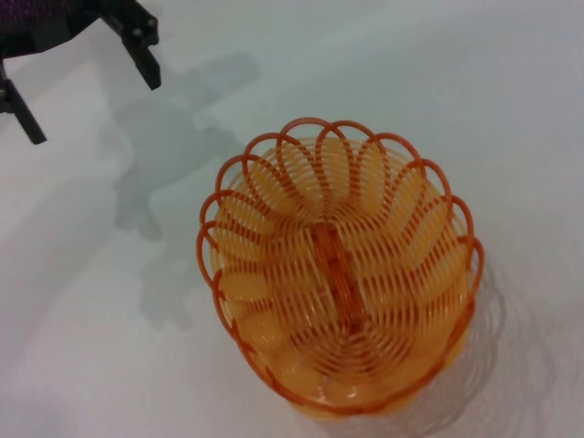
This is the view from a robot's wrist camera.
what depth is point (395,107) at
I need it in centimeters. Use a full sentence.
Point (395,107) is at a depth of 43.0 cm.
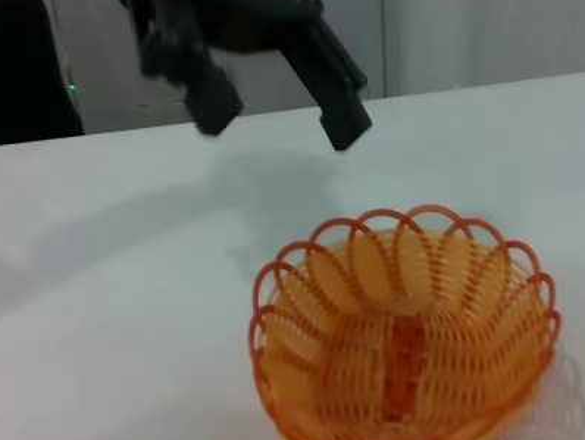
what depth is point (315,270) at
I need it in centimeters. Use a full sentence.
Point (315,270) is at a depth of 47.0 cm.
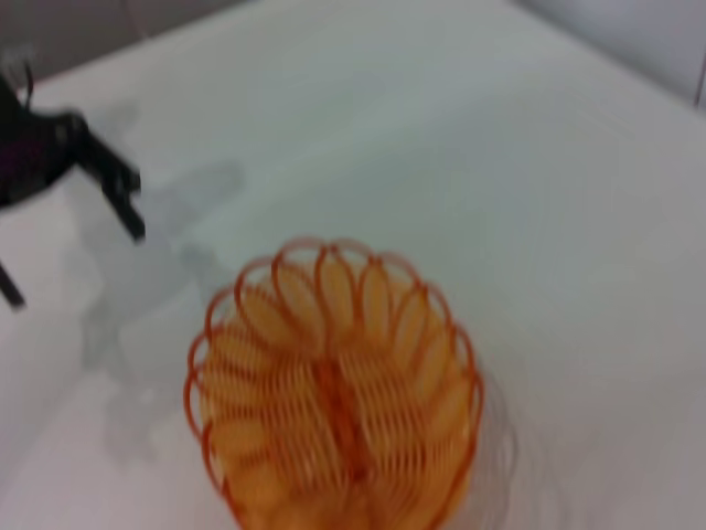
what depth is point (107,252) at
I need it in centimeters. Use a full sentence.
Point (107,252) is at a depth of 49.7 cm.
